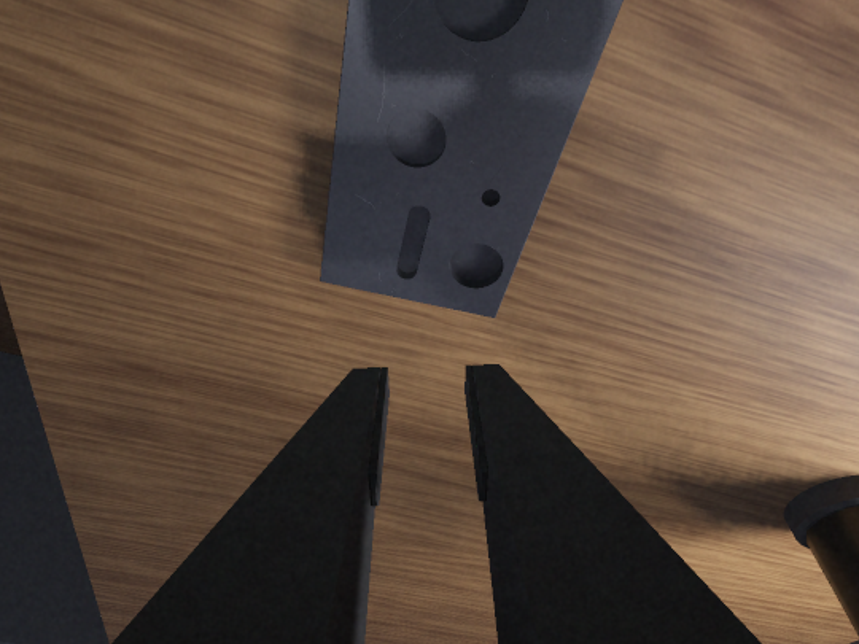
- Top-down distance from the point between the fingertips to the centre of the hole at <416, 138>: 14 mm
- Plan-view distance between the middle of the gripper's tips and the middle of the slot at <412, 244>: 55 mm
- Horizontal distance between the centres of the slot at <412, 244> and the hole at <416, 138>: 54 mm
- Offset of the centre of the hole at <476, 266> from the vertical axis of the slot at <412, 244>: 35 mm
